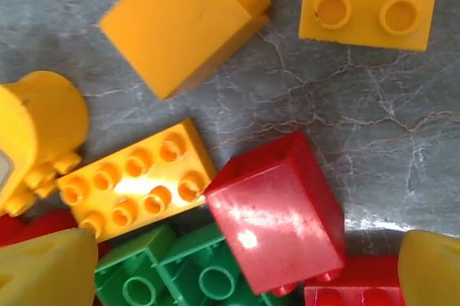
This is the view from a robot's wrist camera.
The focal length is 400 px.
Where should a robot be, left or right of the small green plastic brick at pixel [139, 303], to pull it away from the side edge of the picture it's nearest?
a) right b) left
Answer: a
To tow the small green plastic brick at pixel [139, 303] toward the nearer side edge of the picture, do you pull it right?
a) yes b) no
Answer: b
